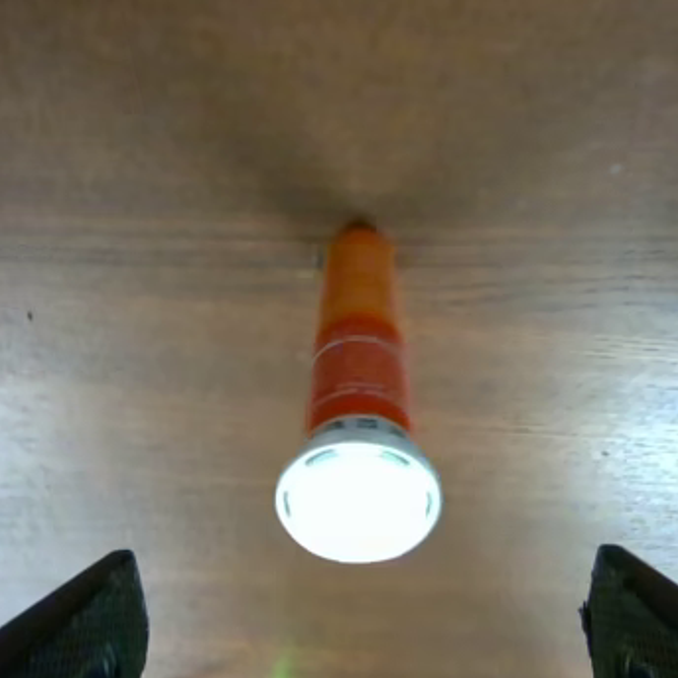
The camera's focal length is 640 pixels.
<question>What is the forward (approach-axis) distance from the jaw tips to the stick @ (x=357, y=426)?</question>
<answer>4.5 centimetres</answer>
